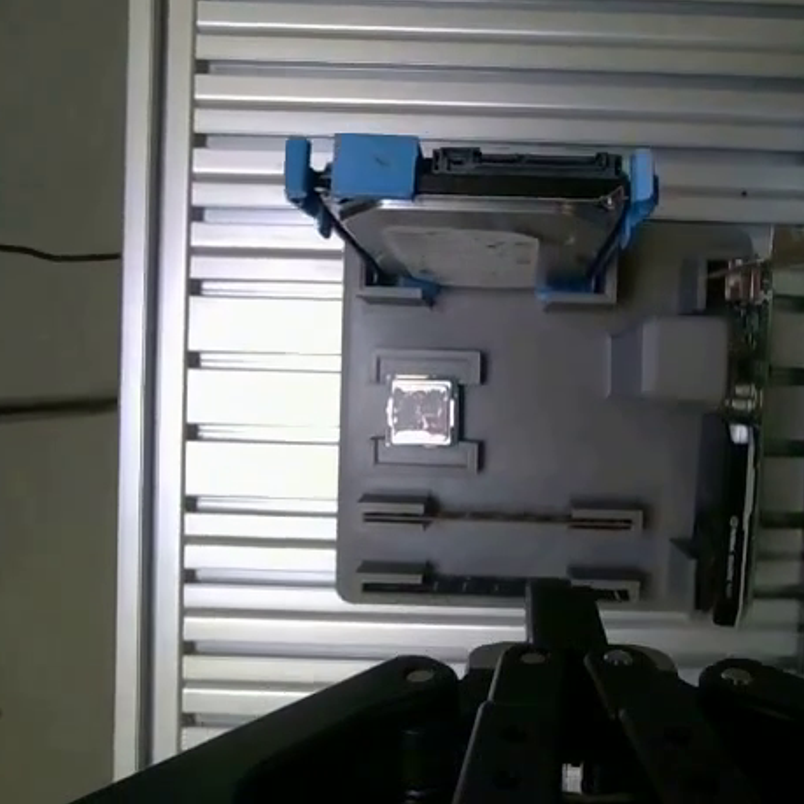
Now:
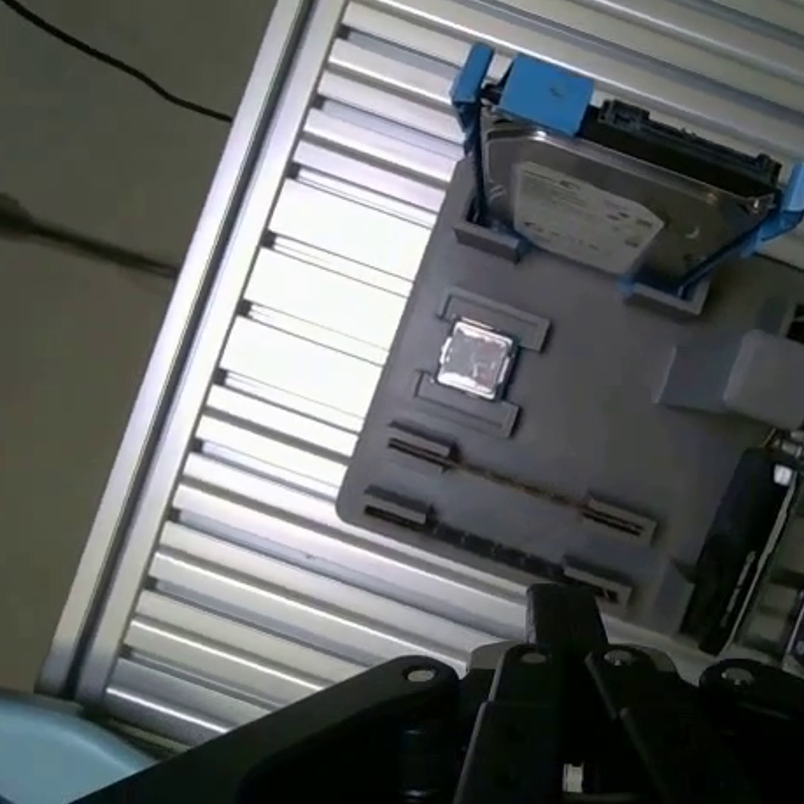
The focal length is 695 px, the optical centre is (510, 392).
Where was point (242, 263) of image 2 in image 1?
[175, 390]
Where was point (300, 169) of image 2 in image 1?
[201, 282]
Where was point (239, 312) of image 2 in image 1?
[187, 437]
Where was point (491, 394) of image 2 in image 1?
[447, 440]
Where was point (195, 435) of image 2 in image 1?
[184, 566]
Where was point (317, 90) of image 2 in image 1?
[192, 203]
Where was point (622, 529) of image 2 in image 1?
[612, 528]
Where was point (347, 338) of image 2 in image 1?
[297, 429]
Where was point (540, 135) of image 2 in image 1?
[384, 203]
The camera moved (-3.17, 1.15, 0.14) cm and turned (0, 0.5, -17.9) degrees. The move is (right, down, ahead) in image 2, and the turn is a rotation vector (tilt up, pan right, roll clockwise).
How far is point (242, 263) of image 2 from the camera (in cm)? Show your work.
Match in image 1: (175, 390)
Lens distortion: small
With the camera's turn undone = (175, 390) rotated by (0, -0.5, 17.9) degrees = (185, 286)
Parallax in x = 185 - 242 = -57 px
Pixels from centre = 185 - 510 = -325 px
Depth = (focal length * move right - pixels from centre * move ahead) / parallax = (695 * (-3.17) - (-325) * 0.14) / (-57) = (-2203.15 - (-45.5)) / (-57) = -2157.65 / (-57) = 37.9 cm
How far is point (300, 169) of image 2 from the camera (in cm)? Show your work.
Match in image 1: (201, 282)
Lens distortion: small
With the camera's turn undone = (201, 282) rotated by (0, -0.5, 17.9) degrees = (243, 191)
Parallax in x = 243 - 300 = -57 px
Pixels from centre = 243 - 510 = -267 px
Depth = (focal length * move right - pixels from centre * move ahead) / parallax = (695 * (-3.17) - (-267) * 0.14) / (-57) = (-2203.15 - (-37.38)) / (-57) = -2165.77 / (-57) = 38.0 cm
